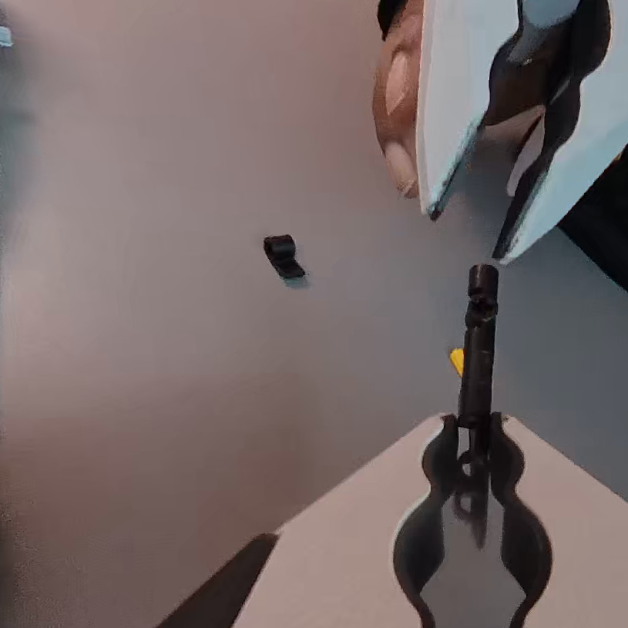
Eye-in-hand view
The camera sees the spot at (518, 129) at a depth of 12.7 in.
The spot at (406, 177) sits 8.1 in from the camera.
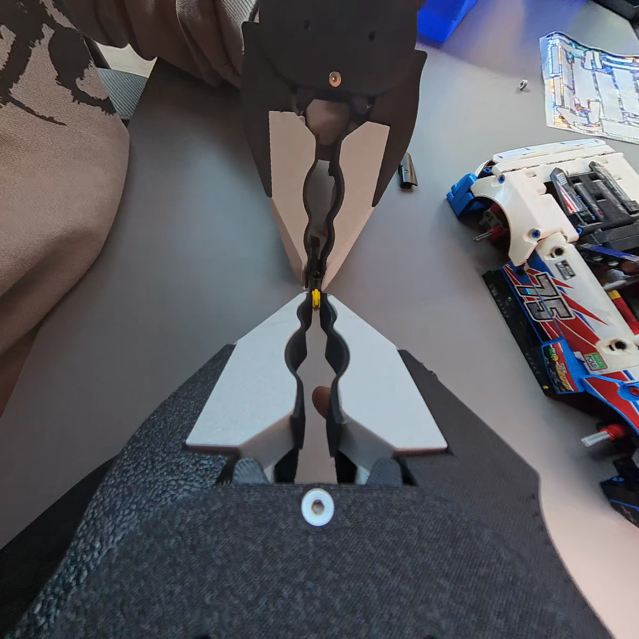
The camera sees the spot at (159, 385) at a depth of 6.8 in.
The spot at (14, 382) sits 6.8 in from the camera.
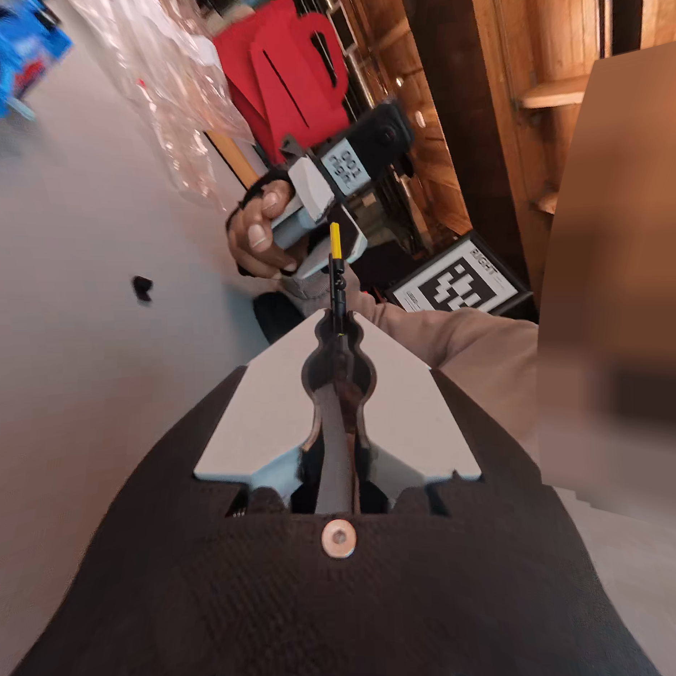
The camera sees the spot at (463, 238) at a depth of 32.7 in.
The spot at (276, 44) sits 28.2 in from the camera.
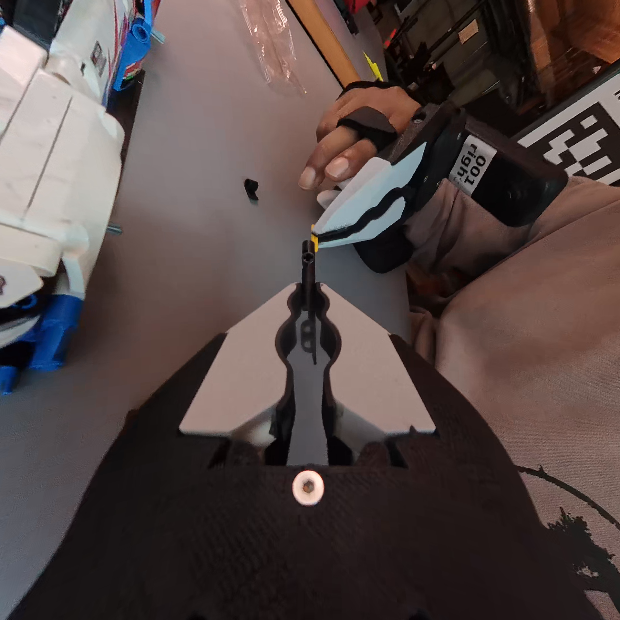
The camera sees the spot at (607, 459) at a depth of 7.5 in.
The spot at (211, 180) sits 6.9 in from the camera.
